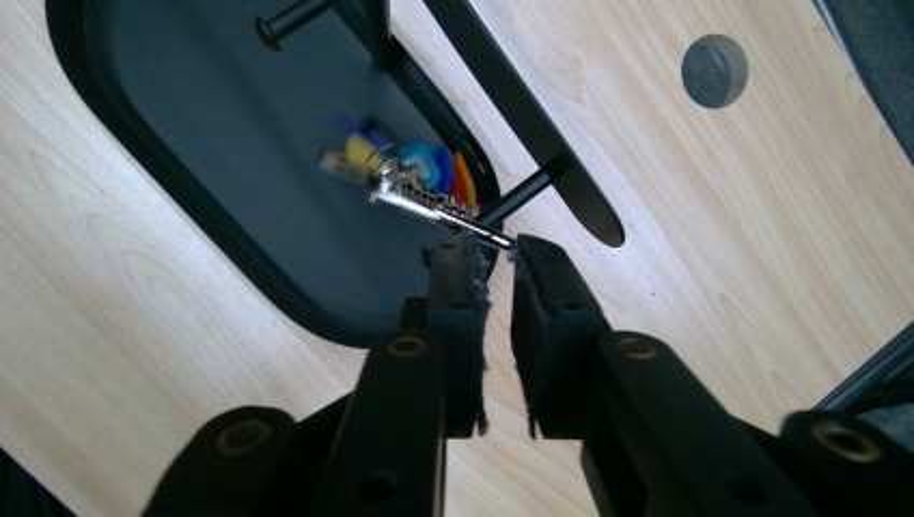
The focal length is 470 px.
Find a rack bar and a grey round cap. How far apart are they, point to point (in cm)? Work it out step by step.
Rack bar: pixel (518, 98), depth ≈ 11.7 cm
Grey round cap: pixel (714, 70), depth ≈ 32.9 cm
Offset across the image ≈ 19.1 cm
Depth offset = 32.9 - 11.7 = 21.2 cm
Total distance = sqrt(offset across the image^2 + depth offset^2) = sqrt(19.1^2 + 21.2^2) = 28.5 cm
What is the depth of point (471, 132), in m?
0.31
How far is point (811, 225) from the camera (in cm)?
34.6
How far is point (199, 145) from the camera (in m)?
0.29
